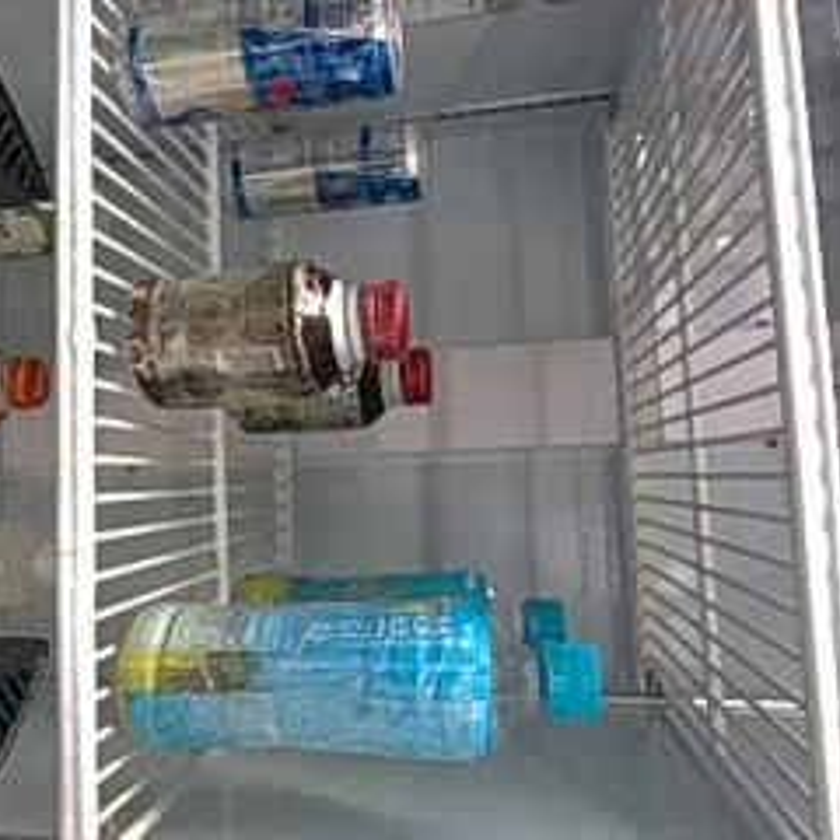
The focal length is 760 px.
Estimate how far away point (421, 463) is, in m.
0.64
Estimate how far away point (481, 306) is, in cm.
63.3
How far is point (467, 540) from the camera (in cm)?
62.8
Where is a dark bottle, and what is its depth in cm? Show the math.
Pixel: (246, 337)
Endpoints: (127, 353), (408, 316)
Size in the image = √((408 - 127)² + (353 - 316)²) = 283 px
Physical size ≈ 12.9 cm
Distance = focal length · physical size / size in the image = 760 · 12.9 / 283 = 34.6 cm
